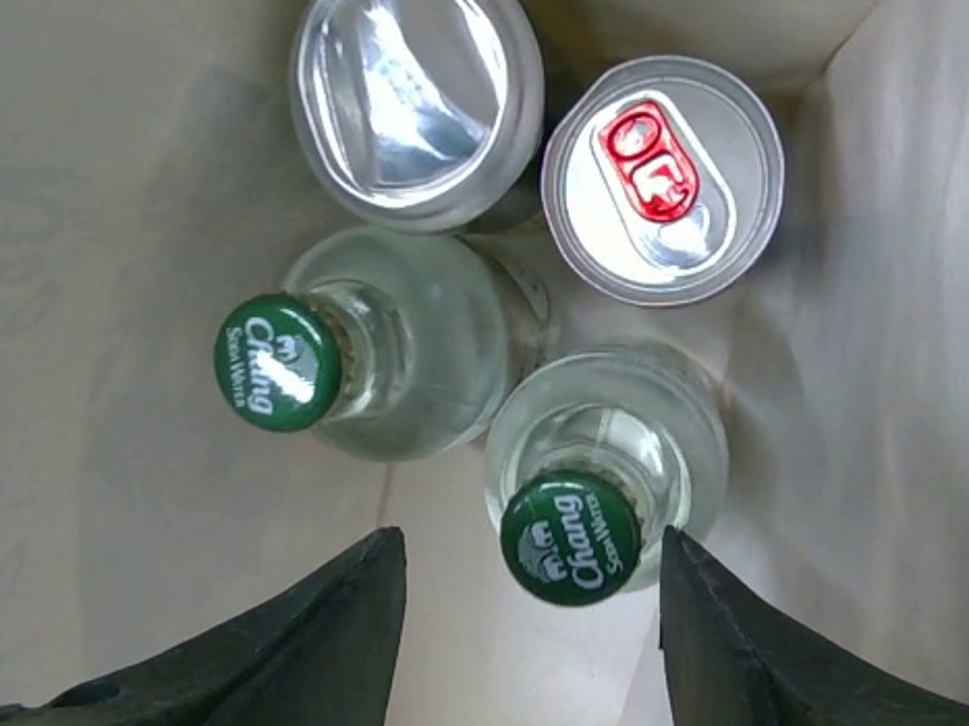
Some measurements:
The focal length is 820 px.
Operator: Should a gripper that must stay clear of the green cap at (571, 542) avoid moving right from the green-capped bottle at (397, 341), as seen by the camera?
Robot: yes
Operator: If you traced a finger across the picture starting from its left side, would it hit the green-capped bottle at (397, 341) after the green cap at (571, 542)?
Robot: no
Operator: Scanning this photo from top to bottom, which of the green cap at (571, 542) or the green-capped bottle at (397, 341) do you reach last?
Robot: the green cap
